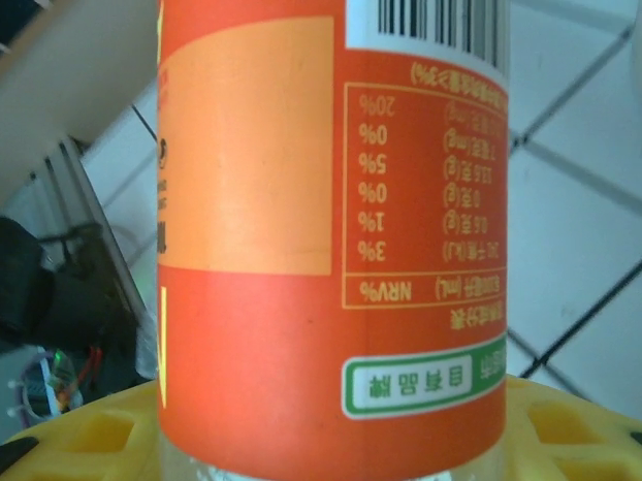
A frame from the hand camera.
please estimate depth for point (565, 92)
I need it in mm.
270 mm
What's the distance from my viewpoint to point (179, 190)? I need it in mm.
58 mm
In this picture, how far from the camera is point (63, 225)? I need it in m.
0.475 m
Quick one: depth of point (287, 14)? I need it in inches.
2.0 in
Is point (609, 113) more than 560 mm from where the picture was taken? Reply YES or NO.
NO
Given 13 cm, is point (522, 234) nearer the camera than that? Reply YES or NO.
NO
